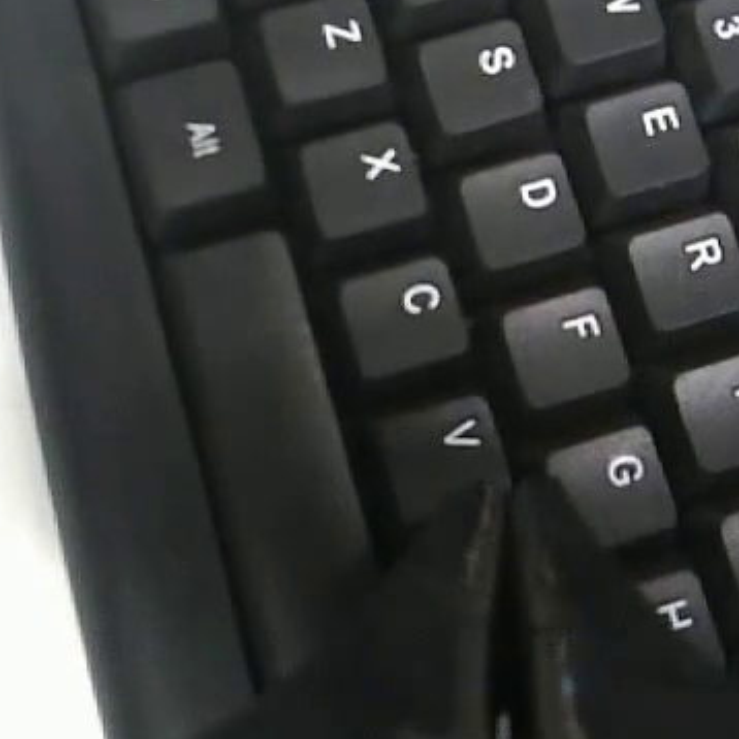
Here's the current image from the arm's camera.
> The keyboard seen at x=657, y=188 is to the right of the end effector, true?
yes
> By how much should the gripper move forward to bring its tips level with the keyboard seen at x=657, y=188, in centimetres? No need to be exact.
3 cm
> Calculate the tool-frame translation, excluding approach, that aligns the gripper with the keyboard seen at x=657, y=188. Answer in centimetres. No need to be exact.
right by 2 cm, up by 4 cm
